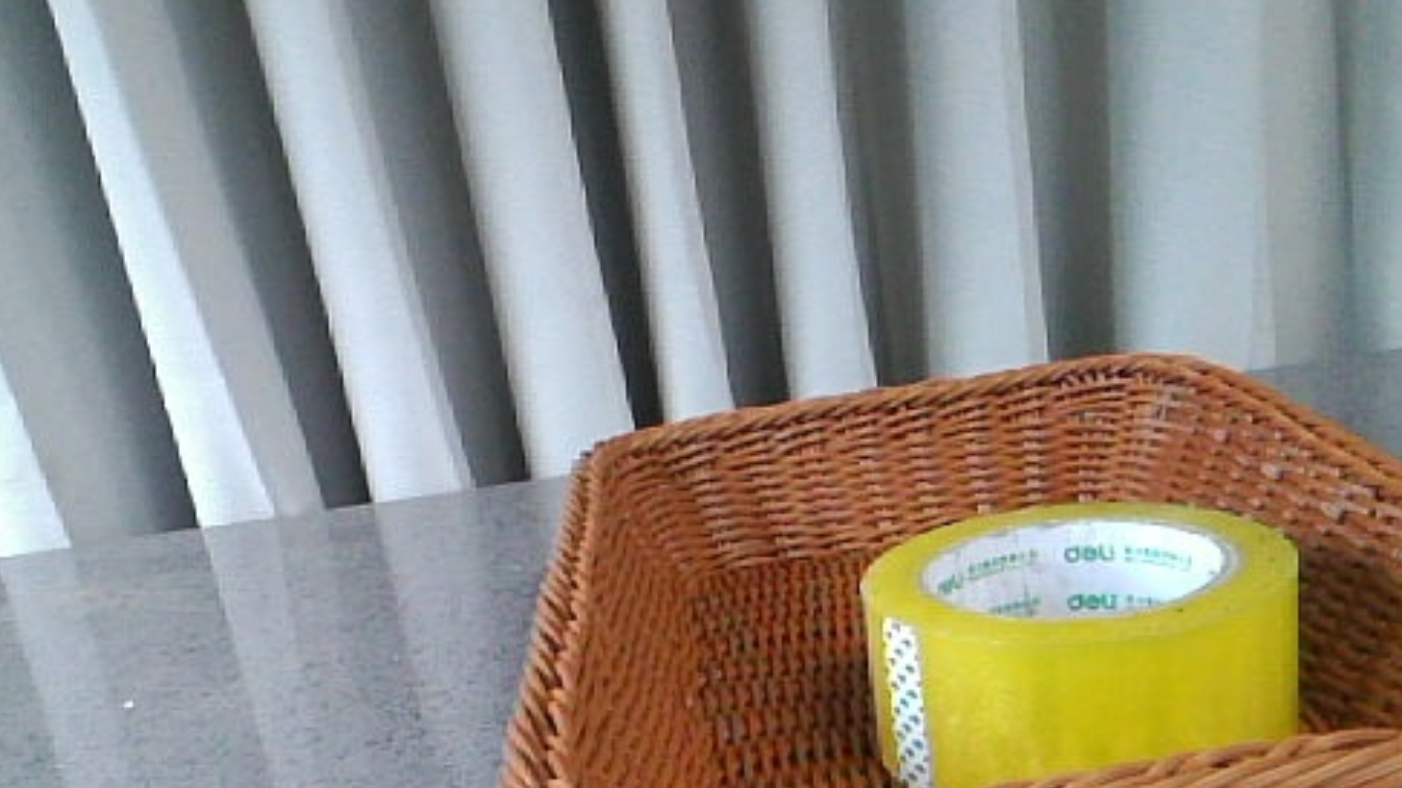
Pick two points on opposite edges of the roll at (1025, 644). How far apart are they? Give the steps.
Actual span ≈ 10.4 cm
Edge pixels: (873, 669), (1297, 602)
Span in pixels = sqrt((1297 - 873)^2 + (669 - 602)^2) = 429 px
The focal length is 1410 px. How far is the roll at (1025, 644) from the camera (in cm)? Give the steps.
Depth = focal length * actual span / span in pixels = 1410 * 10.4 / 429 = 34.2 cm
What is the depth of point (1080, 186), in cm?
76.6
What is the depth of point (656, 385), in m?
0.778
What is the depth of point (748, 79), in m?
0.729
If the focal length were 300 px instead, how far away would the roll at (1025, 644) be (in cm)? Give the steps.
Depth = focal length * actual span / span in pixels = 300 * 10.4 / 429 = 7.3 cm
